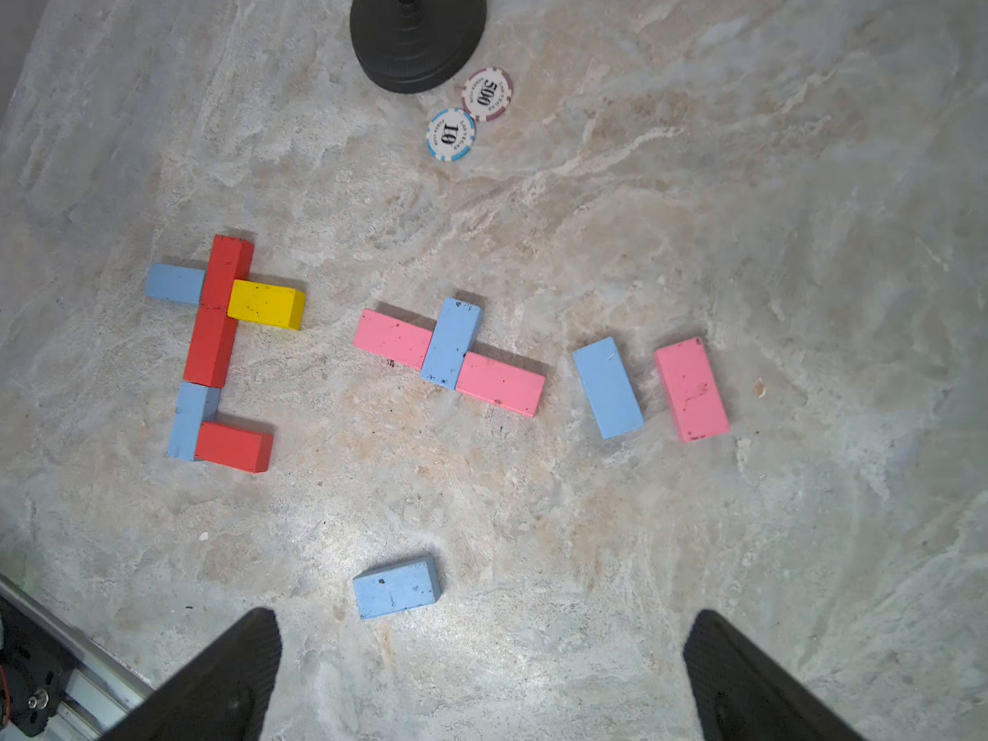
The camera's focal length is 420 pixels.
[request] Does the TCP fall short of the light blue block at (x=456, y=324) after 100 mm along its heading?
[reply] Yes
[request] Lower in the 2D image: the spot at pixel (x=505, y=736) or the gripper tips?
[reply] The spot at pixel (x=505, y=736)
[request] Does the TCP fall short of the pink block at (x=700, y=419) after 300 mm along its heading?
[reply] No
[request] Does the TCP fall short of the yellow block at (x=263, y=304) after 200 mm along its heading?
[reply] Yes
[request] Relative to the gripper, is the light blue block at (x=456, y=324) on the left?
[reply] Yes
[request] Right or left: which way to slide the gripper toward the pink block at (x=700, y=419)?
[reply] right
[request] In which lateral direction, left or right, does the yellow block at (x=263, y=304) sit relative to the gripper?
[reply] left
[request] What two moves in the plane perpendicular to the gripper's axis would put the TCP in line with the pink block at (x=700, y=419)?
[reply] Right: 142 mm, then down: 55 mm
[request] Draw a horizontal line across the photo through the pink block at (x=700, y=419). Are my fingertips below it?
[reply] Yes
